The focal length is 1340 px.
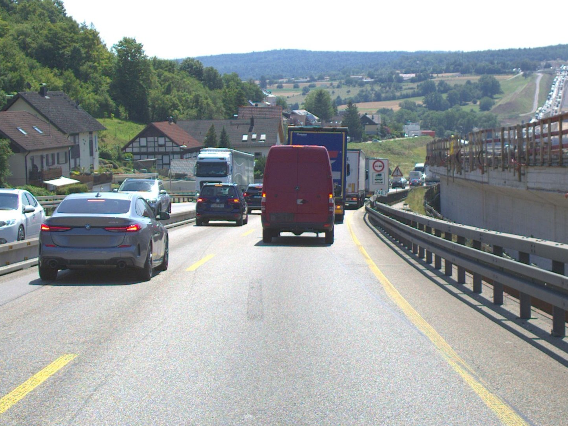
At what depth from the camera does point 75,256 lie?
20.4 m

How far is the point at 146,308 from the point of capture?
662 inches

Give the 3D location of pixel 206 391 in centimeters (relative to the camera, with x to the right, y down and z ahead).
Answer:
(-59, 135, 1016)

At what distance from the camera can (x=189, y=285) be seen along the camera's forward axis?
20572mm

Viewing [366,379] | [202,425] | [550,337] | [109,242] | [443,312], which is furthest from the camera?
[109,242]

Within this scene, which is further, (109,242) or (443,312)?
(109,242)

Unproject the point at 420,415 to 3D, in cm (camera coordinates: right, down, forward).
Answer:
(93, 138, 921)

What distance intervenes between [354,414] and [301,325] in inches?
232

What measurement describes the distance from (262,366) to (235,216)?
128 feet

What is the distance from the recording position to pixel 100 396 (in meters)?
9.83

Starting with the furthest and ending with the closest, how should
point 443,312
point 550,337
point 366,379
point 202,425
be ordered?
point 443,312
point 550,337
point 366,379
point 202,425

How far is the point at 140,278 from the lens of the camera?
72.4ft

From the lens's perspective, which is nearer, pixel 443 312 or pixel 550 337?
pixel 550 337

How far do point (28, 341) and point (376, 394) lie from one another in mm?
4426

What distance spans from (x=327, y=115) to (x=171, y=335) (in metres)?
44.0

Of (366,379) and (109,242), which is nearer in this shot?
(366,379)

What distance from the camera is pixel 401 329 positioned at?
14852mm

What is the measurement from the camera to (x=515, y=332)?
1479 cm

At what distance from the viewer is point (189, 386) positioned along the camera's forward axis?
10.4 metres

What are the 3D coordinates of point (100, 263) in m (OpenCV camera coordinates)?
(-2.80, 0.77, 20.44)

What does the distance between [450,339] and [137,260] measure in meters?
7.85

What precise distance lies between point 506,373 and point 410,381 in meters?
0.96

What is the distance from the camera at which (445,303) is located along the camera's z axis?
1819 cm
